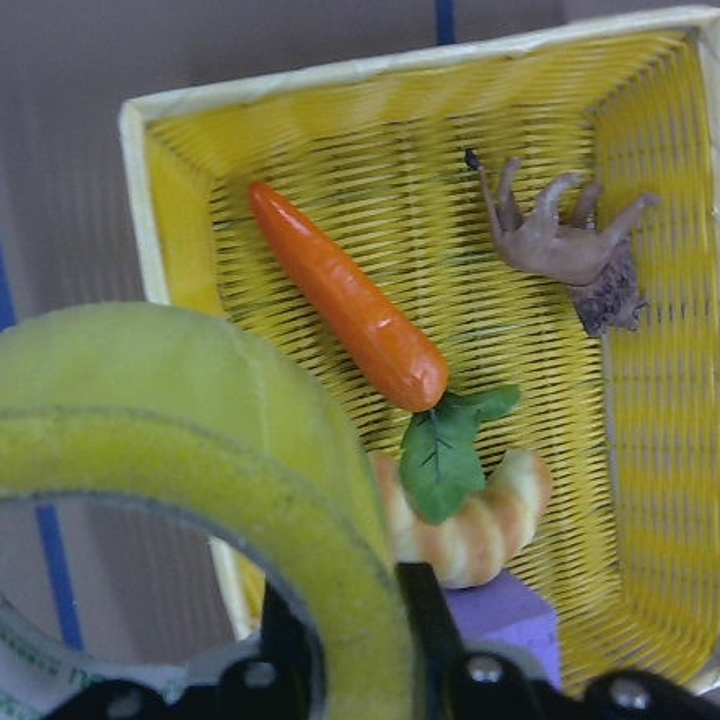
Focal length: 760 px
- Which would be the incorrect pick if the instruction was 'take the one on the right in this view', the tape or the carrot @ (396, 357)?
A: the tape
B: the carrot
- A
- Suppose the carrot stays put and the tape is blown away from it. Would the tape drift to the right in the photo?
A: yes
B: no
- B
- If the tape and the carrot swapped places, would the tape look smaller to the camera afterward?
A: no
B: yes
- B
